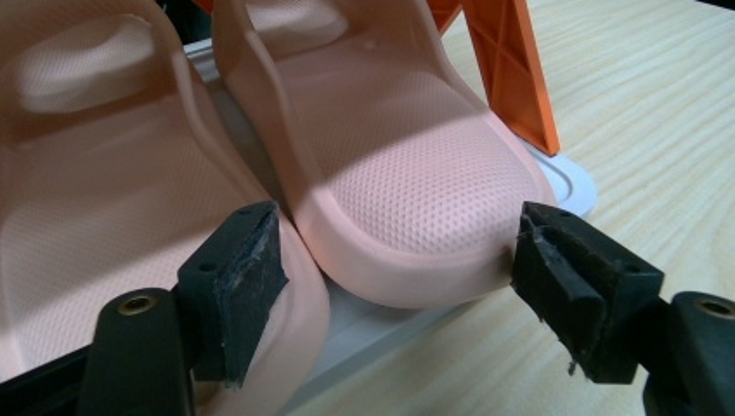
Query: Which is farther away in this picture, the spot at (x=364, y=52) or the spot at (x=486, y=240)?
Result: the spot at (x=364, y=52)
Query: Let me know whether the spot at (x=56, y=47) is farther from the camera than 10 centimetres.
Result: yes
Query: I want to know how far the spot at (x=56, y=47) is from the spot at (x=364, y=52). Answer in cm. Spell it out.
Result: seventeen centimetres
Query: how far between the spot at (x=590, y=271) and the spot at (x=486, y=240)
Answer in cm. Spell it out.
Result: three centimetres
Query: Estimate the distance from the camera to the spot at (x=661, y=139). Answer in cm. Spell it out.
Result: twenty centimetres
Query: How far apart, point to point, are the spot at (x=661, y=352) and the spot at (x=661, y=139)? Answer in cm. Spell it out.
Result: nineteen centimetres
Query: The spot at (x=65, y=226) vs the spot at (x=661, y=352): is the first one nearer the camera?
Result: no
Query: What's the camera depth reading for the spot at (x=590, y=271)? Answer in cm. Spell it out.
Result: seven centimetres
